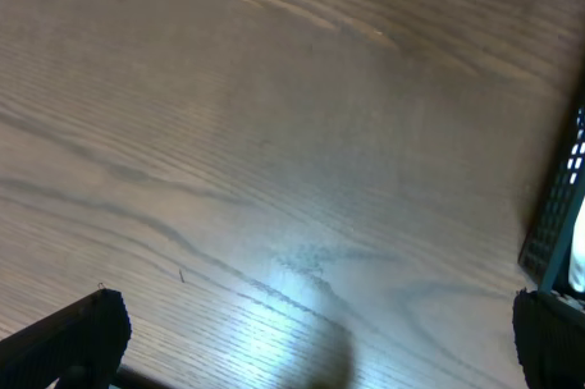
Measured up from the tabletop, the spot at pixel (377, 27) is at 0.0cm.
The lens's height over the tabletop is 39.0cm.
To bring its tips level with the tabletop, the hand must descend 29.5cm.
